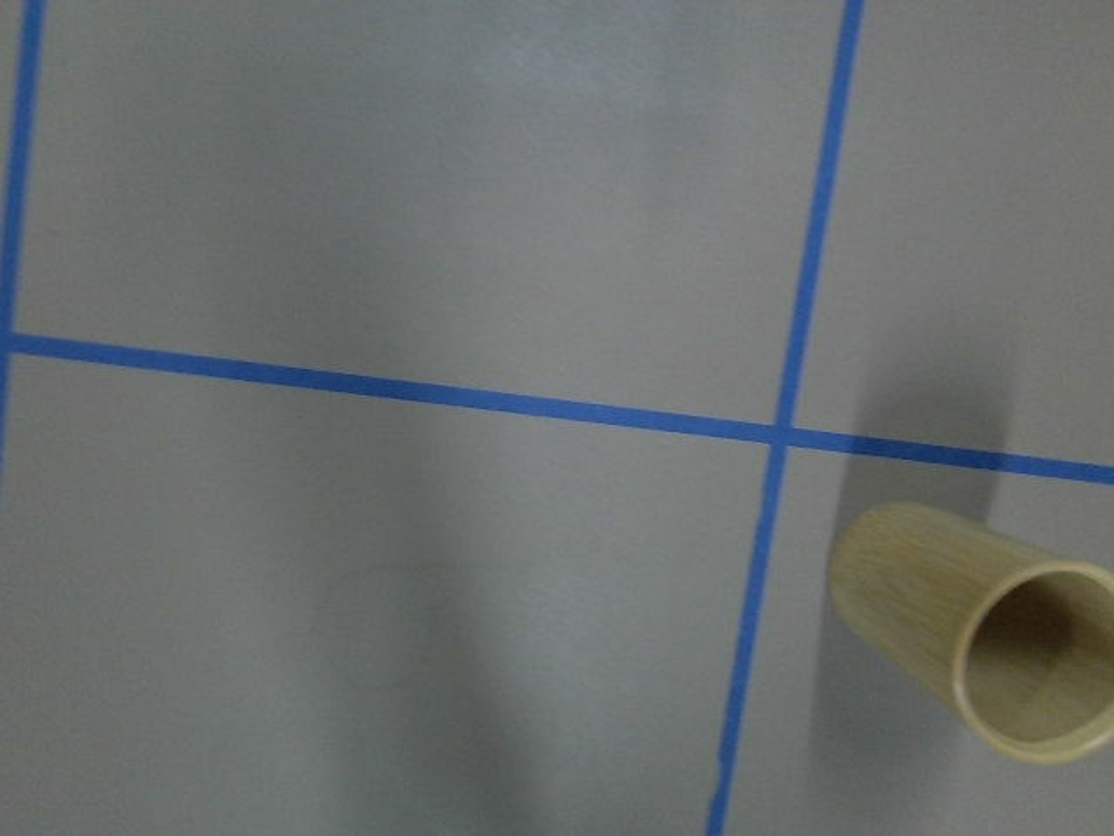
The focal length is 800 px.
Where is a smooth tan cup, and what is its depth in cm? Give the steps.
Position in the image: (1046, 617)
Edges: (950, 706), (1010, 541)
Size in the image = sqrt((1010 - 950)^2 + (706 - 541)^2) = 176 px
Physical size: about 7.5 cm
Distance = focal length * physical size / size in the image = 800 * 7.5 / 176 = 34.1 cm
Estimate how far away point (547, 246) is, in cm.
40.7
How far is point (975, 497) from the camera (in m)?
0.434
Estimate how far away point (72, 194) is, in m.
0.393
